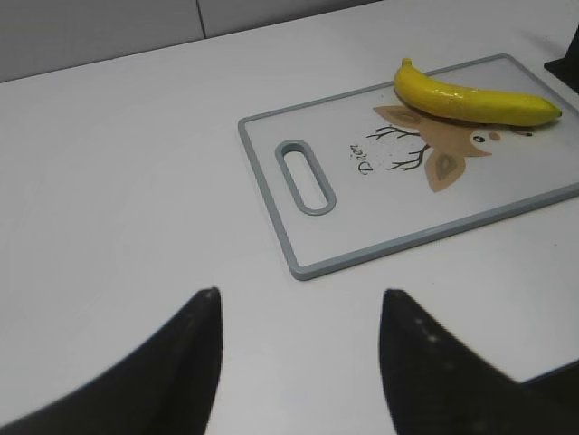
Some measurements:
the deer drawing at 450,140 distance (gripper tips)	41 cm
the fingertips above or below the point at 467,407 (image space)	above
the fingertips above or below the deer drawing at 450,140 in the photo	below
